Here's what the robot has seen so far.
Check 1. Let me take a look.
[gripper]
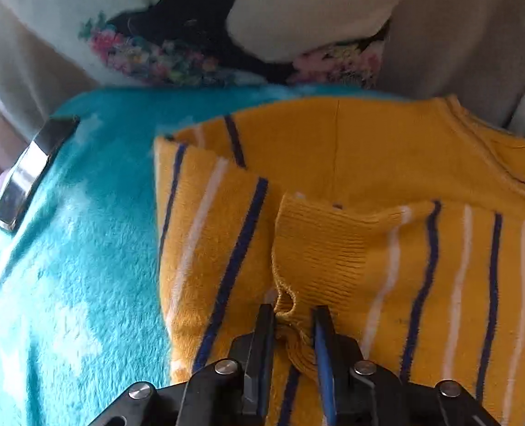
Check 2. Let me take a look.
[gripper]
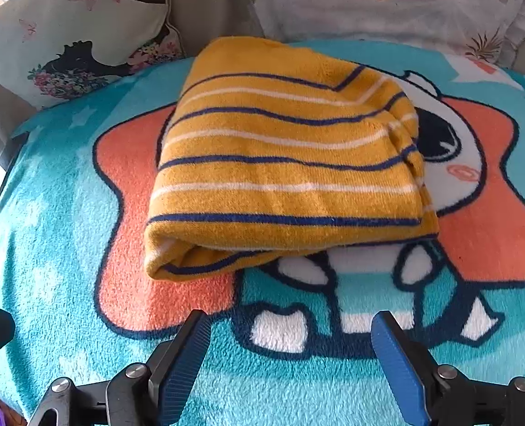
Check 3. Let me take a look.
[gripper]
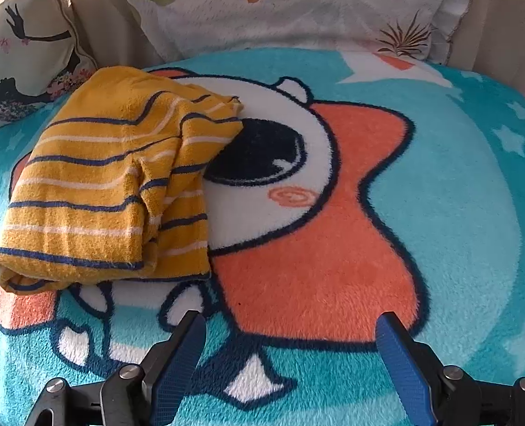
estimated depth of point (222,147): 0.222 metres.
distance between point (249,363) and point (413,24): 0.433 metres.
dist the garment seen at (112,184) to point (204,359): 0.138 metres.
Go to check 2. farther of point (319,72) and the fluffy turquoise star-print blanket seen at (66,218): The fluffy turquoise star-print blanket seen at (66,218).
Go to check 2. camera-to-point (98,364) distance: 0.181 metres.
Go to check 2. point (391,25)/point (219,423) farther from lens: Point (391,25).
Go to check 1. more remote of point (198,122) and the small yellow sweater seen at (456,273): Point (198,122).
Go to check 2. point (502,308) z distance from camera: 0.155 metres.
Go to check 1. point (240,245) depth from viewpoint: 0.138 metres.
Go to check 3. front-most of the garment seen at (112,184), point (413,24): The garment seen at (112,184).
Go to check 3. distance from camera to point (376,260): 0.192 metres.
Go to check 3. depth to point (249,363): 0.165 metres.
